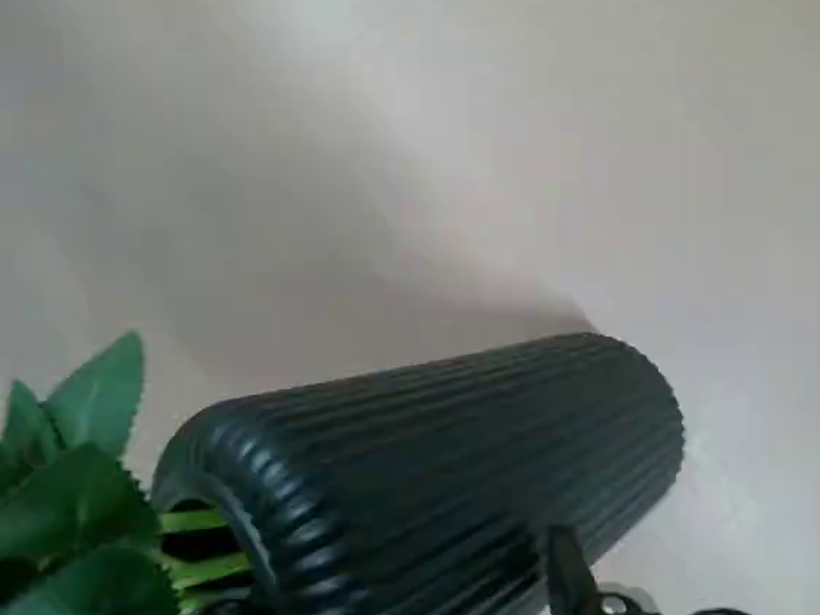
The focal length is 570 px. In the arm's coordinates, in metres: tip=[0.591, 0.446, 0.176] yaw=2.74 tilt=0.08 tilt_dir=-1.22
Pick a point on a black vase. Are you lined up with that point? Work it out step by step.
Black vase: at (466, 488)
Spot straight below the gripper: (437, 542)
Gap right in the picture ≈ 0.010 m
Gap up in the picture ≈ 0.023 m
Picture right, in the arm's axes = (cos(yaw), sin(yaw)) = (cos(2.74), sin(2.74)) = (-0.920, 0.391)
Picture up, in the arm's axes = (-sin(yaw), cos(yaw)) = (-0.391, -0.920)
Move = gap right × picture right + gap up × picture up = 0.010 × (-0.920, 0.391) + 0.023 × (-0.391, -0.920) = (-0.018, -0.017) m
Goal = tip + move = (0.591, 0.446) + (-0.018, -0.017) = (0.573, 0.429) m
Length of the move = √((-0.018)² + (-0.017)²) = 0.025 m
Lined up (within 0.02 m)? 0.025 ≥ 0.02, so no
